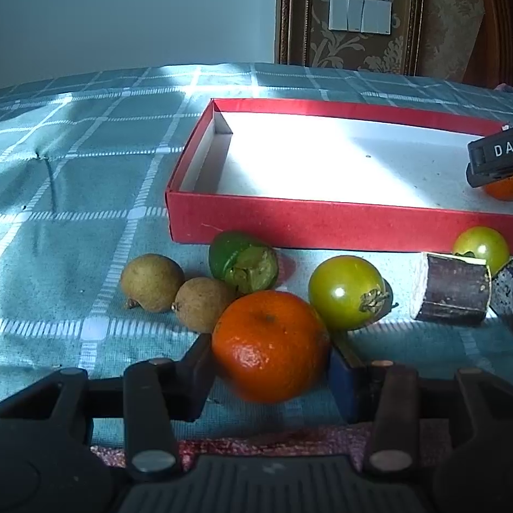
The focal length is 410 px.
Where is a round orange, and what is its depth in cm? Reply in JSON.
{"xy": [270, 339], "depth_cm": 13.0}
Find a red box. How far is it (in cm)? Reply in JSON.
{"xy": [291, 173], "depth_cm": 30.6}
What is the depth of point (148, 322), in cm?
18.0
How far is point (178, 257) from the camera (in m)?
0.223
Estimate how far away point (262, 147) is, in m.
0.344
